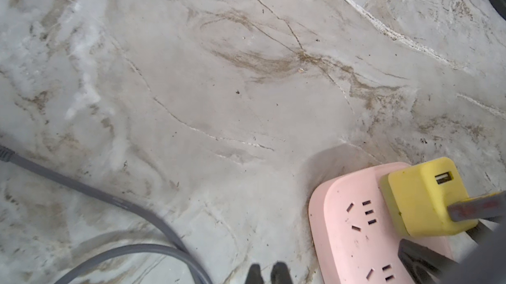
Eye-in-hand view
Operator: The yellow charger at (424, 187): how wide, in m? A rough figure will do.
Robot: 0.05 m
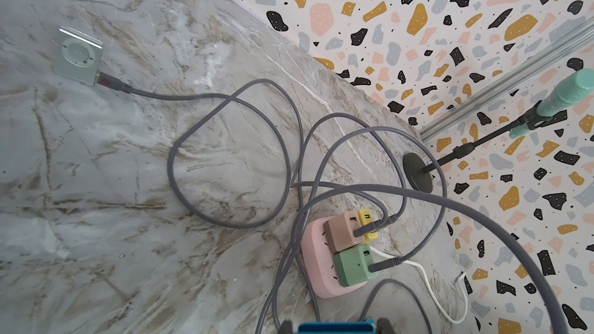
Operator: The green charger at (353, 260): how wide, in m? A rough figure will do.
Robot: 0.05 m
